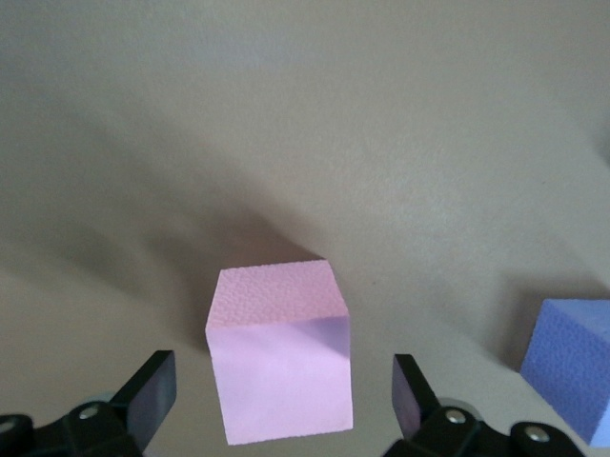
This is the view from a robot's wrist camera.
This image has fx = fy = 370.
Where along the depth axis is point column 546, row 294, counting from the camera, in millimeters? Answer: Close to 231 mm.
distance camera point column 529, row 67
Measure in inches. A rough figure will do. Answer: Depth: 7 in.
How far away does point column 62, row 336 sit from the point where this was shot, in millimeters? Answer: 201 mm from the camera.
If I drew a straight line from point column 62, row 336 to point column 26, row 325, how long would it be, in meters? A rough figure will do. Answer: Just about 0.02 m.
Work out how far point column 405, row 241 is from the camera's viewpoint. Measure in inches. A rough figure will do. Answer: Roughly 8 in from the viewpoint.
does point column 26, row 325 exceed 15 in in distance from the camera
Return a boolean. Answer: false
